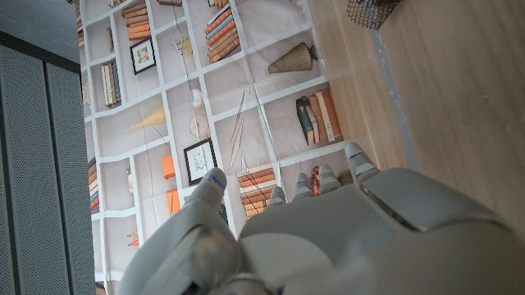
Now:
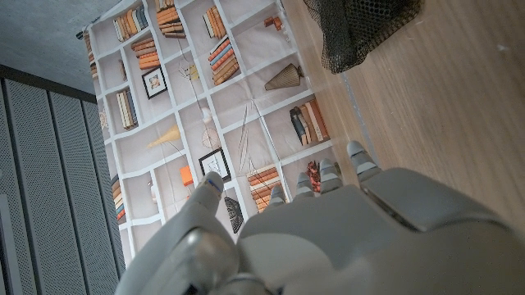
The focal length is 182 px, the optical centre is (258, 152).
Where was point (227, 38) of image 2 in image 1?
[229, 8]
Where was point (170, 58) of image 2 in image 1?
[162, 28]
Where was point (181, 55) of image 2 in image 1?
[175, 25]
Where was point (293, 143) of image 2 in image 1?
[296, 141]
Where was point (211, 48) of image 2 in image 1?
[209, 19]
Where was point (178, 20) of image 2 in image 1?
out of view
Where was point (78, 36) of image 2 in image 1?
out of view
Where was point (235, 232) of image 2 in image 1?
hidden
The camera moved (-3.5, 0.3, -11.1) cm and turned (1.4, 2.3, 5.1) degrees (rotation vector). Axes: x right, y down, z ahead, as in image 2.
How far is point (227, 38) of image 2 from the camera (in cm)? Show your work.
Same point in image 1: (229, 8)
Lens distortion: small, but non-square pixels can throw off triangulation
Estimated depth ≈ 68.8 cm
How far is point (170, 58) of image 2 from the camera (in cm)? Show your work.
Same point in image 1: (162, 28)
Lens distortion: small, but non-square pixels can throw off triangulation
Estimated depth ≈ 73.9 cm
